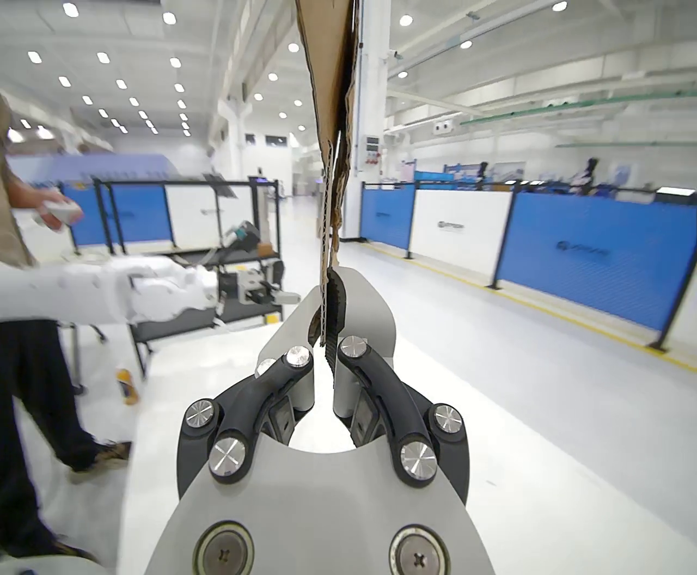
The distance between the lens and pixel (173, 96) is 491.7 cm.
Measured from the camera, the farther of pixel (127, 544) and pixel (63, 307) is pixel (63, 307).
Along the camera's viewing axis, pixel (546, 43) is 308.1 cm out.
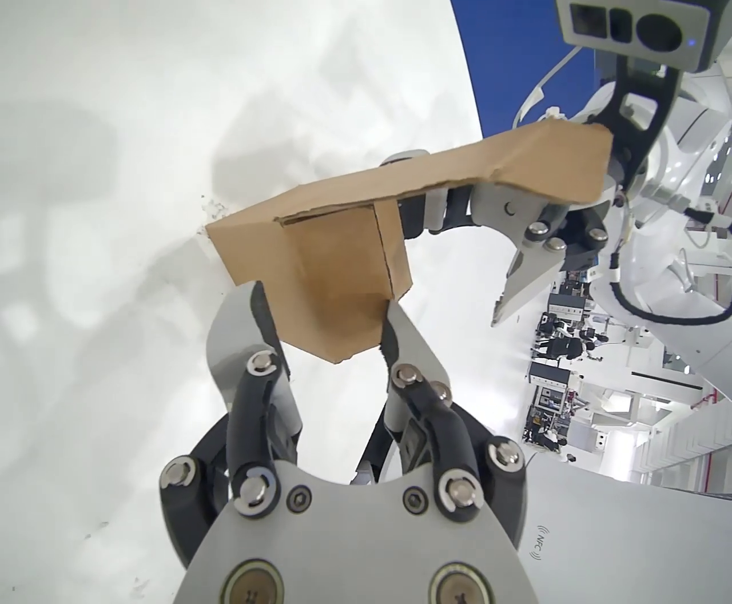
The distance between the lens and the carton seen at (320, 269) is 12.5 cm.
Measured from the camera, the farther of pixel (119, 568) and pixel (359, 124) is pixel (359, 124).
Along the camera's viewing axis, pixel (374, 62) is 23.4 cm out.
